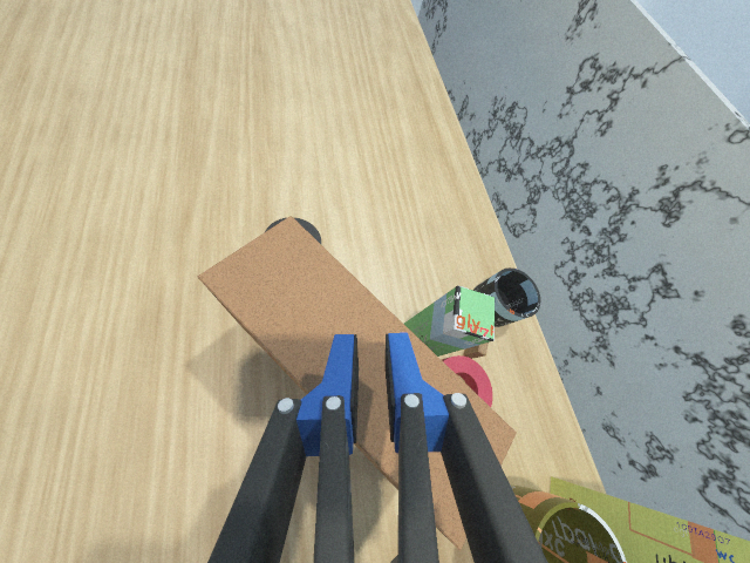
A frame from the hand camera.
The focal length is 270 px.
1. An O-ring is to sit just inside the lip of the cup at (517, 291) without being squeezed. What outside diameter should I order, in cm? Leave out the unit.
5.1
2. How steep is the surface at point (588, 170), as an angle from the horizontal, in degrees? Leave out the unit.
90
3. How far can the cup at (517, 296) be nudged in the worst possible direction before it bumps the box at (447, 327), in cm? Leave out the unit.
6.9
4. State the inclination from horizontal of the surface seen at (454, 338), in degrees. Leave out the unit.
90
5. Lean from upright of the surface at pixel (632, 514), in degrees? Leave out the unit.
0
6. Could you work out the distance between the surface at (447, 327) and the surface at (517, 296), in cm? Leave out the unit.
18.8
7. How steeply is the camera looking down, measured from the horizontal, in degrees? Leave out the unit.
63
